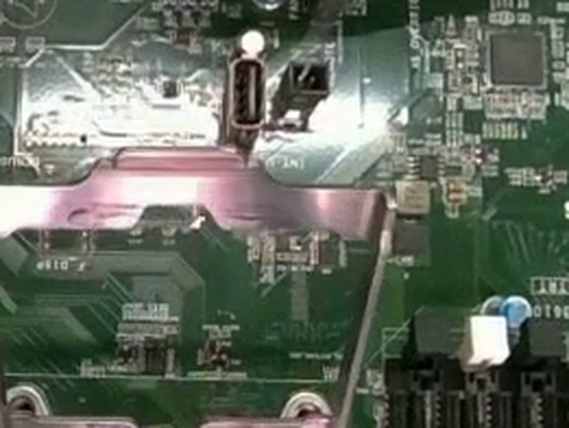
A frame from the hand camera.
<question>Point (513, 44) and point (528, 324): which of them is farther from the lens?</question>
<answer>point (513, 44)</answer>
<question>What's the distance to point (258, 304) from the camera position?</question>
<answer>approx. 17.4 centimeters</answer>
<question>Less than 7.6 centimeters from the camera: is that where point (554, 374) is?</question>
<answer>no</answer>
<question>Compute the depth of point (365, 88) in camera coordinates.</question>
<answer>approx. 18.8 centimeters</answer>
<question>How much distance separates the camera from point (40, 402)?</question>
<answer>approx. 16.2 centimeters</answer>
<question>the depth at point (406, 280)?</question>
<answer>approx. 18.0 centimeters</answer>
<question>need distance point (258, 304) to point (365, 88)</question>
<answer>approx. 5.0 centimeters</answer>
